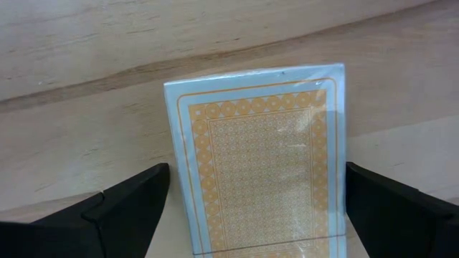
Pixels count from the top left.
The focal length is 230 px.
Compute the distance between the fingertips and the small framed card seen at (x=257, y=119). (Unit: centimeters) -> around 3.4 cm
